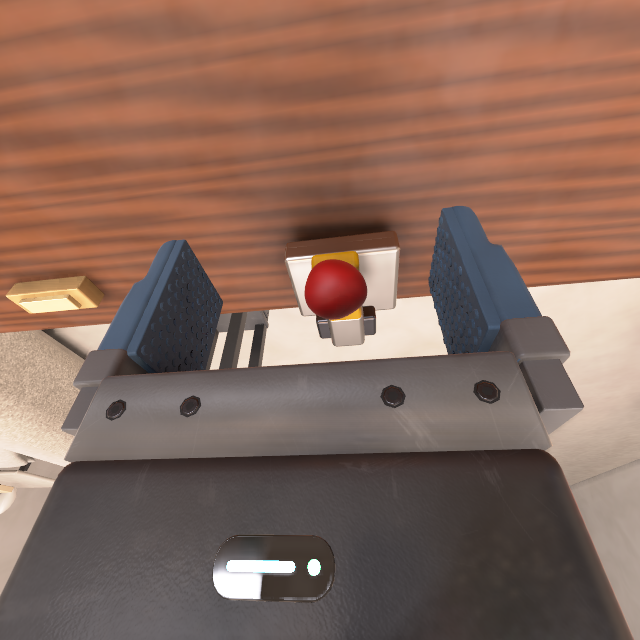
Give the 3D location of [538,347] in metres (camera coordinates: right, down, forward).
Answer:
(0.049, 0.006, 0.070)

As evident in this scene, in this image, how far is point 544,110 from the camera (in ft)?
0.473

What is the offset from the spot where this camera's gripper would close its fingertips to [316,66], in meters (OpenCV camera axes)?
(0.001, -0.083, 0.003)

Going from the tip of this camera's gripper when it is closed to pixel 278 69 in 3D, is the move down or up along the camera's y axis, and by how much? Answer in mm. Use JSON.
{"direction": "up", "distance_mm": 83}

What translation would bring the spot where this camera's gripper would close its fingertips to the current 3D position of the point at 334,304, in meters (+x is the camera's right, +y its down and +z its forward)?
(0.007, 0.019, -0.027)

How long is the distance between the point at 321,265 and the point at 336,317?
0.018 m

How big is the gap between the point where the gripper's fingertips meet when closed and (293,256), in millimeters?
58

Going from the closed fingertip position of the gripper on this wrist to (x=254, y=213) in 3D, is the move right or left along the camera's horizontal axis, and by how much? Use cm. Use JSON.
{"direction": "left", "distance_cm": 3.8}

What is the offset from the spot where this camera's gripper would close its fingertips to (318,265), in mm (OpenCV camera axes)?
(1, 6, -24)

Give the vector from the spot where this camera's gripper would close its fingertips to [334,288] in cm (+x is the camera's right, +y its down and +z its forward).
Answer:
(0.7, 1.4, -2.9)

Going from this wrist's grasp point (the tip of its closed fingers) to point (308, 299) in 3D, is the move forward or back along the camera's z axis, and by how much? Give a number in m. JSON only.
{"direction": "back", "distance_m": 0.025}

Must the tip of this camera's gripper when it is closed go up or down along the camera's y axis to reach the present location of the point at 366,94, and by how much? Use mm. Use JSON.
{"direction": "up", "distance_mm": 77}

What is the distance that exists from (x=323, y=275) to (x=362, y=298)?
1.5 cm

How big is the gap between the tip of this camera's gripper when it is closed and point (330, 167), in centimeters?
6.9

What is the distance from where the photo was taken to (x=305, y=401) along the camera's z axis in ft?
0.212

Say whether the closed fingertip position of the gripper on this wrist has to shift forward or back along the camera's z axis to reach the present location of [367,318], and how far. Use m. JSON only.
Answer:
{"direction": "forward", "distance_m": 0.044}

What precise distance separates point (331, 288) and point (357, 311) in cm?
5.9

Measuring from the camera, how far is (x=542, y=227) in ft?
0.639

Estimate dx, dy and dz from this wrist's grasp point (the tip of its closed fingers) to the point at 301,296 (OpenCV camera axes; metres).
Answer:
(-0.010, 0.008, 0.079)

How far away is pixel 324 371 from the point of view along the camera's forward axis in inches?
2.68
